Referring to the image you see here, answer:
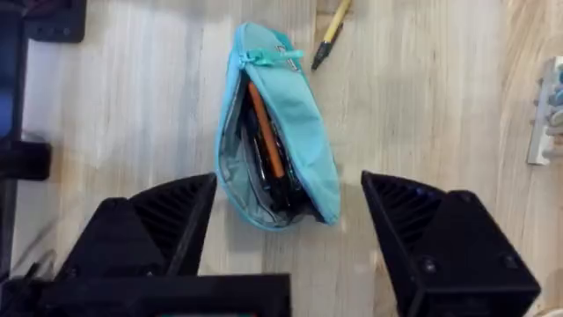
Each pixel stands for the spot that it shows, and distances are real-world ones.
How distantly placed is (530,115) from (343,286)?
302 mm

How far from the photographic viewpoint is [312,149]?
0.317 m

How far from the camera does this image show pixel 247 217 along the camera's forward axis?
0.994 feet

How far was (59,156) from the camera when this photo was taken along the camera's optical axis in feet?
1.316

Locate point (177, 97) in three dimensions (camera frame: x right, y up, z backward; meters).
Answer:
(-0.134, 0.070, -0.398)

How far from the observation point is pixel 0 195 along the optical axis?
39.9 centimetres

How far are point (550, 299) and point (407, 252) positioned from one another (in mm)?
379

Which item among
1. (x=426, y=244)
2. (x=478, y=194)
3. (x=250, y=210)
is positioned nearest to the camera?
(x=426, y=244)

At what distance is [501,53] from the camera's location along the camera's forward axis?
38.6cm

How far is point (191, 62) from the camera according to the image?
1.306 feet

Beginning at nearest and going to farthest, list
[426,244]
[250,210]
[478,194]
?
[426,244] < [250,210] < [478,194]

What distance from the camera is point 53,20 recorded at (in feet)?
1.287

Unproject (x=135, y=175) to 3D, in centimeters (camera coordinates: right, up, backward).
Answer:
(-18.5, -2.7, -39.7)

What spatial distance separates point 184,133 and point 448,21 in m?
0.349

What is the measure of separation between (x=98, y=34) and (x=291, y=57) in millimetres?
257

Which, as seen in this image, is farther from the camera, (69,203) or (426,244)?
(69,203)

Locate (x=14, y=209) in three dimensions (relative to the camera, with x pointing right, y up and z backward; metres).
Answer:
(-0.339, -0.069, -0.402)

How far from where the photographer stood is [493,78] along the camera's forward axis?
386 millimetres

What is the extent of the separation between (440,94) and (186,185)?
33.1cm

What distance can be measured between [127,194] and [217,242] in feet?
0.414

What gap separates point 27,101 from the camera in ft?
1.325

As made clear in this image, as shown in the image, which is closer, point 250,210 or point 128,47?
point 250,210

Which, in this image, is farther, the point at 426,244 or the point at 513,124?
the point at 513,124
